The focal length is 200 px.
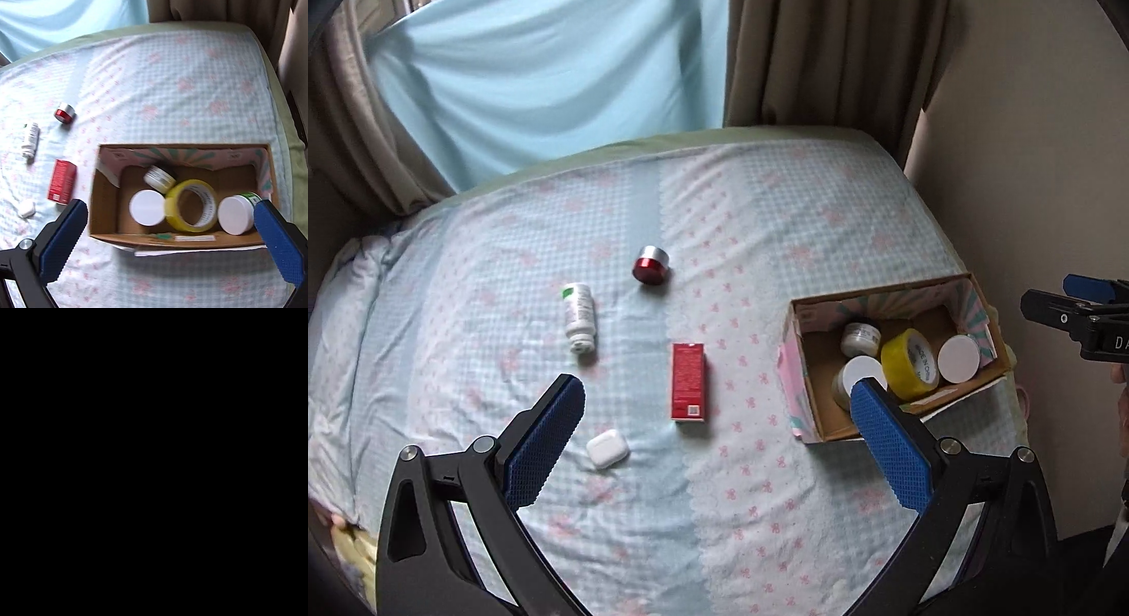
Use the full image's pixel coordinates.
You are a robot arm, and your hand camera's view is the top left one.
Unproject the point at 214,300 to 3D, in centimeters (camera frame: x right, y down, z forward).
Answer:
(10.4, 27.4, 27.9)

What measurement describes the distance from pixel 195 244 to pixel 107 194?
0.202 metres

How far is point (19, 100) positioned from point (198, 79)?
0.797m

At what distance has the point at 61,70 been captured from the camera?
26.88 inches

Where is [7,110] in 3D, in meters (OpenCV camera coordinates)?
(-0.724, -0.198, 0.758)

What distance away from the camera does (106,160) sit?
1.233 ft

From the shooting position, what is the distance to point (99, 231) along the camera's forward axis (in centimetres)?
33.4

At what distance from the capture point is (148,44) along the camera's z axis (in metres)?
0.575

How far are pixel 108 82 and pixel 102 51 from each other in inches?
6.89

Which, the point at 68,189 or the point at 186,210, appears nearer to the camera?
the point at 186,210

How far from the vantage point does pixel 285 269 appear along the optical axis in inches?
2.47

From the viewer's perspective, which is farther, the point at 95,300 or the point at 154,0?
the point at 154,0

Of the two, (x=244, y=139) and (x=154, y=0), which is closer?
(x=244, y=139)

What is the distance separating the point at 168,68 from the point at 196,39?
0.148 m

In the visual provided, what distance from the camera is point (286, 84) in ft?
2.089

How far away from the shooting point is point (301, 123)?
0.577 metres

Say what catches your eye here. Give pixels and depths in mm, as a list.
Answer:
- small tilted jar (160, 177): 376 mm
- yellow tape roll (190, 205): 366 mm
- cardboard box (105, 184): 374 mm

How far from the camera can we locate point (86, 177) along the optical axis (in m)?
0.466
